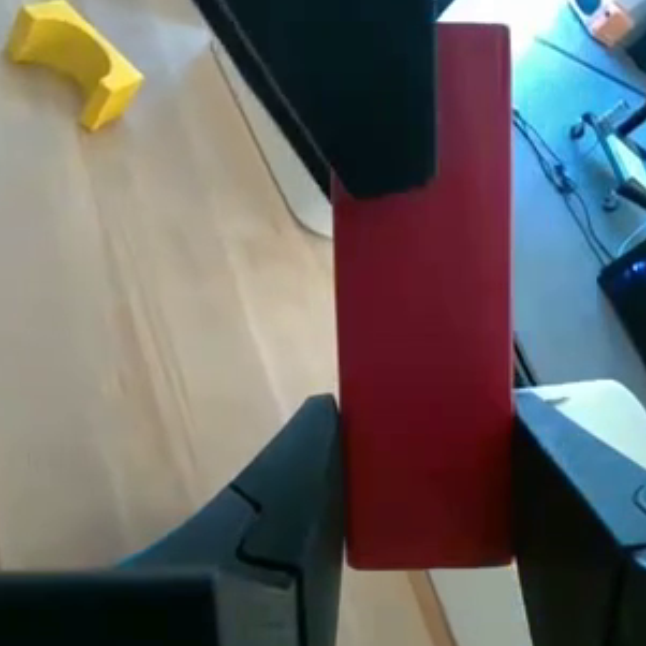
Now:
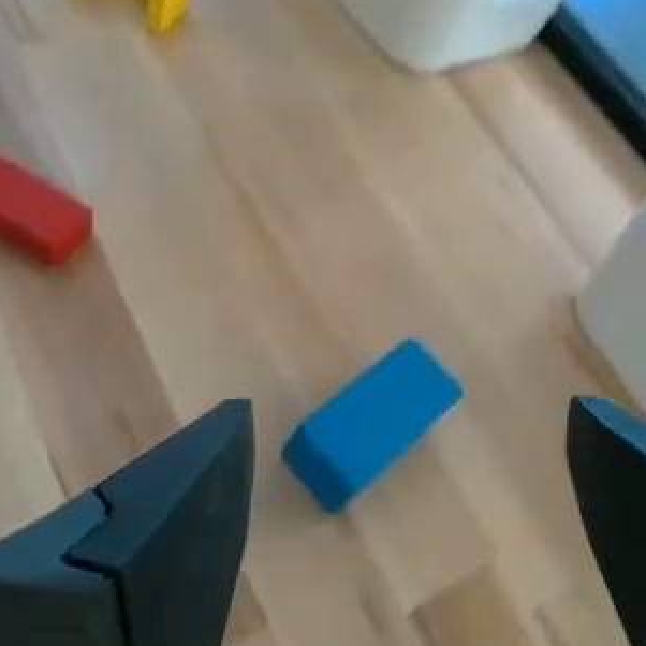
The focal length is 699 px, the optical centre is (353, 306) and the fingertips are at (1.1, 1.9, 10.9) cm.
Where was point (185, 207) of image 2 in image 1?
[64, 307]
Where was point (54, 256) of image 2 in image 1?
out of view
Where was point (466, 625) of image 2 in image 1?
out of view
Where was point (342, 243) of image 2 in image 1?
[210, 378]
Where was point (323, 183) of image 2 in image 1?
[207, 315]
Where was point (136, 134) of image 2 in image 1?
[36, 222]
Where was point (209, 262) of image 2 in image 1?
[72, 368]
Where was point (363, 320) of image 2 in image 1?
[210, 459]
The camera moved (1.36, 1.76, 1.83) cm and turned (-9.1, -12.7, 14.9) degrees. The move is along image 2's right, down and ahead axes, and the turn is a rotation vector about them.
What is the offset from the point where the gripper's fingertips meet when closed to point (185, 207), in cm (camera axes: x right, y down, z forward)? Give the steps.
Same point in image 1: (64, 307)
Lens distortion: small
With the camera's turn undone = (64, 307) rotated by (9.1, 12.7, -14.9) degrees = (226, 250)
Shift in y = 250 - 207 = 43 px
Pixels from centre = 250 - 306 = -56 px
Depth = (focal length × move down - pixels from centre × move ahead) / shift = (699 × 1.76 - (-56) × 1.83) / 43 = (1230.24 - (-102.48)) / 43 = 1332.72 / 43 = 31.0 cm
Right of the camera = (x - centre x) × depth / focal length = (185 - 353) × 31.0 / 699 = -7.5 cm
Down from the camera = (y - centre y) × depth / focal length = (207 - 306) × 31.0 / 699 = -4.4 cm
Offset = (right, down, depth) - fingertips = (-7.5, -4.4, 31.0) - (1.1, 1.9, 10.9) = (-8.6, -6.3, 20.1) cm
Is that point where the fingertips would close? no
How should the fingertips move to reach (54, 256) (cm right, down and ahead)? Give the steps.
Same point in image 1: out of view, so can't triangulate
Depth by eye ≈ 26.1 cm
Right of the camera = (x - centre x) × depth / focal length = (54 - 353) × 26.1 / 699 = -11.2 cm
Down from the camera = (y - centre y) × depth / focal length = (256 - 306) × 26.1 / 699 = -1.9 cm
Offset = (right, down, depth) - fingertips = (-11.2, -1.9, 26.1) - (1.1, 1.9, 10.9) = (-12.3, -3.8, 15.2) cm
Is that point where the fingertips would close? no
